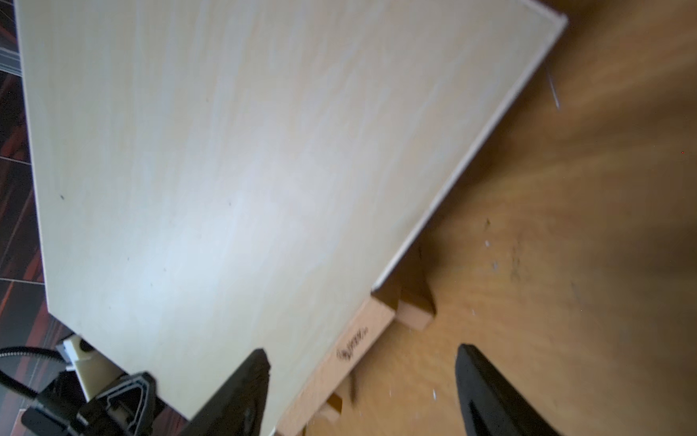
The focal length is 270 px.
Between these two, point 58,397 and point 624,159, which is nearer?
point 624,159

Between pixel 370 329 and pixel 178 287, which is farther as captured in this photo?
pixel 178 287

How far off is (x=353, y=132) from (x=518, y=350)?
0.128 meters

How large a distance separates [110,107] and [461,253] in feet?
0.840

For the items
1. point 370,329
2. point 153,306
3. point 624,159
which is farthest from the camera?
point 153,306

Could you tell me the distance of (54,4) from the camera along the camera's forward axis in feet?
0.551

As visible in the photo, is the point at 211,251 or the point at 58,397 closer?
the point at 211,251

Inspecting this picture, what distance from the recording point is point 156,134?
18.0 cm

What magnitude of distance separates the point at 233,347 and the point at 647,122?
29.3cm

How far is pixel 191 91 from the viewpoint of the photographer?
15.9 cm

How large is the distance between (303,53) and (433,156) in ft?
0.259

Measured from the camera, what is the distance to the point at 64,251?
276 millimetres

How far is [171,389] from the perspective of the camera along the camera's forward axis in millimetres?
301

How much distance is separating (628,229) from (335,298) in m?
0.149

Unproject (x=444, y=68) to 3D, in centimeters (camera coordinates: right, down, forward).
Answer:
(4.1, -6.0, 11.3)

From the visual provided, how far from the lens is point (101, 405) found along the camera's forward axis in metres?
0.316

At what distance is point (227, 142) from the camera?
6.41 inches

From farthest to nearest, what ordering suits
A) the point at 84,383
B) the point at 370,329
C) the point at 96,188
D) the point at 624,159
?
1. the point at 84,383
2. the point at 96,188
3. the point at 370,329
4. the point at 624,159

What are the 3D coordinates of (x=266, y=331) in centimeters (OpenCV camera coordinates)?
(-6.5, 8.4, 21.6)

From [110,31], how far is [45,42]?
0.209ft

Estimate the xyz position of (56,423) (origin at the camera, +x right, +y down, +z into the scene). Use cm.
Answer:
(-34.3, 22.5, 32.8)

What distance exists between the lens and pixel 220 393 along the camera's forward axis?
0.076 meters

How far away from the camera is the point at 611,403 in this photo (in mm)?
95
